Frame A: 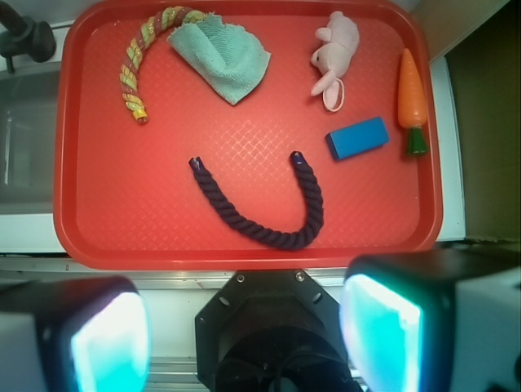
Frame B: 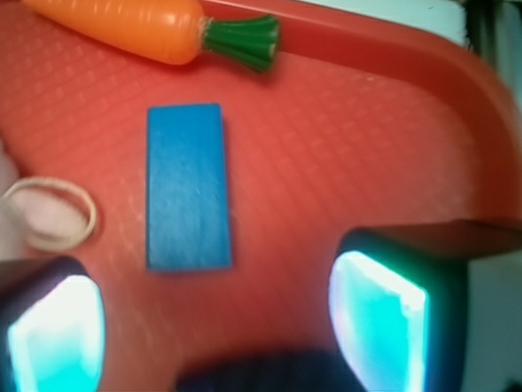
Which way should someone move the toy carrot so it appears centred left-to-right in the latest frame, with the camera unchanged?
Right.
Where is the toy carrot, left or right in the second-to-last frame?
Right.
